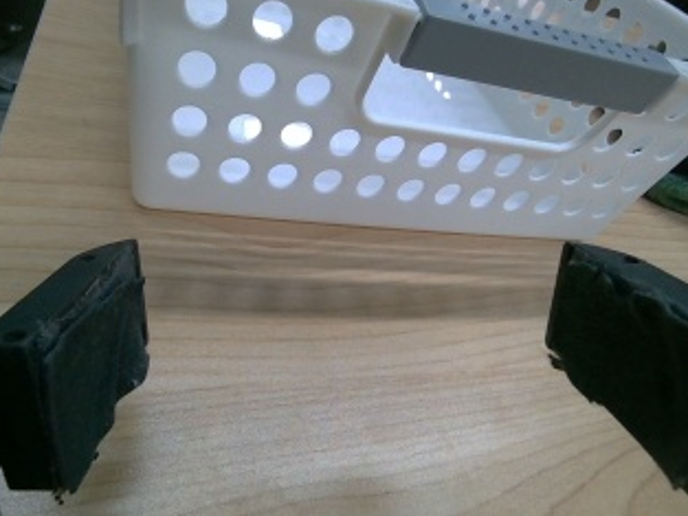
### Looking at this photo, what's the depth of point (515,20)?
4.5 in

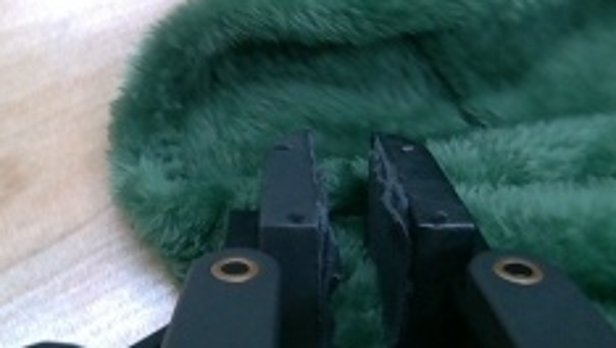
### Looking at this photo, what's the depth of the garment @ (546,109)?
4.7 in

